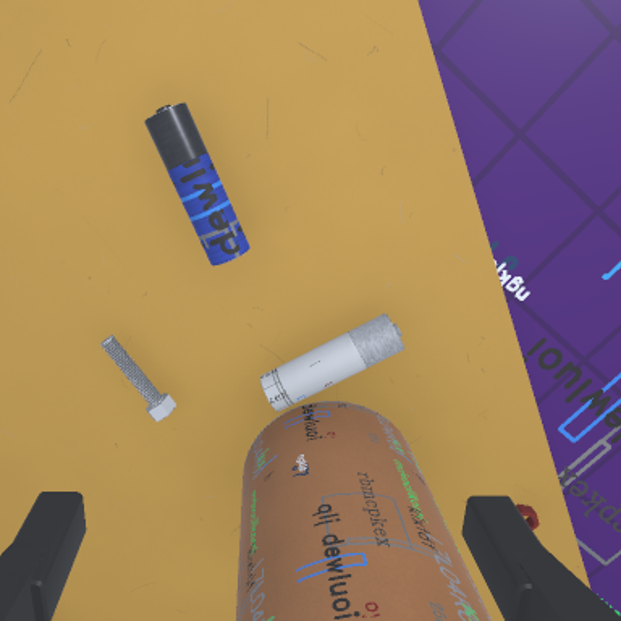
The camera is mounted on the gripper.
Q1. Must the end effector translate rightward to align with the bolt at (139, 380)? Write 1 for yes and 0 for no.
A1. 0

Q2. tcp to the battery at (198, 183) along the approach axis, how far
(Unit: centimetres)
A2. 8.2 centimetres.

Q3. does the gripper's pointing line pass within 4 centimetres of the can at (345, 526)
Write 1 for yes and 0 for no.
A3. 1

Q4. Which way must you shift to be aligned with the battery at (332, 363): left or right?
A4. Right.

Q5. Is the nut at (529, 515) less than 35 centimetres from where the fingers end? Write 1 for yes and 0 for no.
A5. 1

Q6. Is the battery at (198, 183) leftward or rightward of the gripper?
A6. Left.

